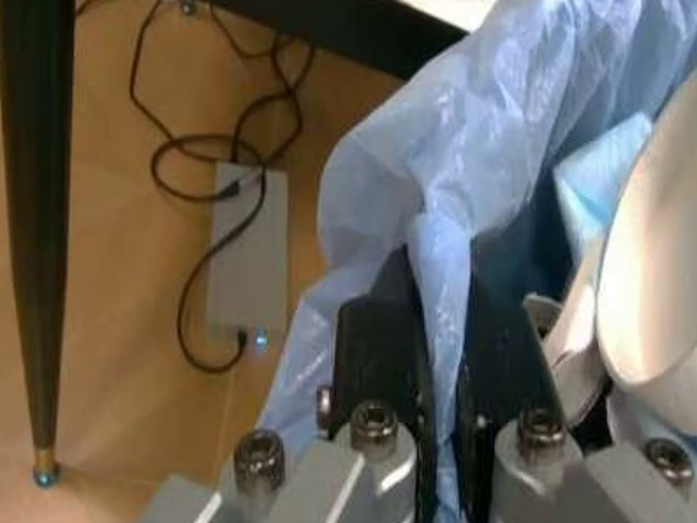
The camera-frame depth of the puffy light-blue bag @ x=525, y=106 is 14 cm.
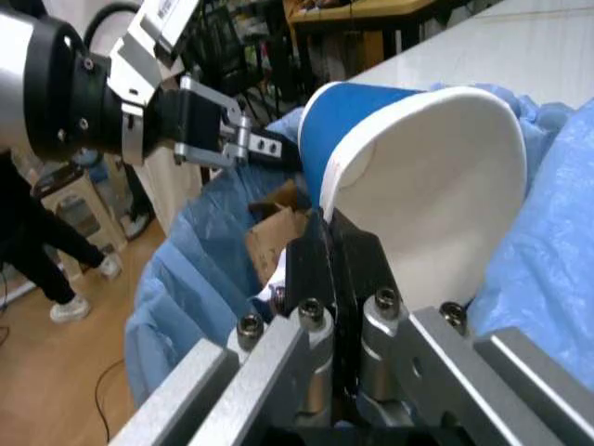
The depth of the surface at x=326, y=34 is 182 cm.
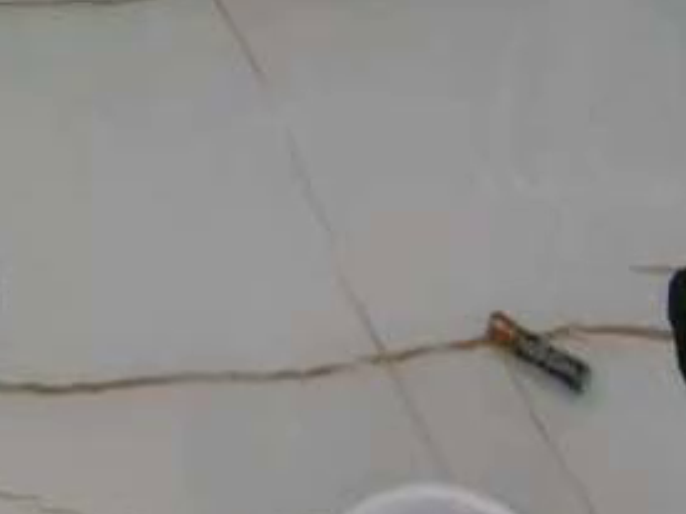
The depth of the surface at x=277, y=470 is 34 cm.
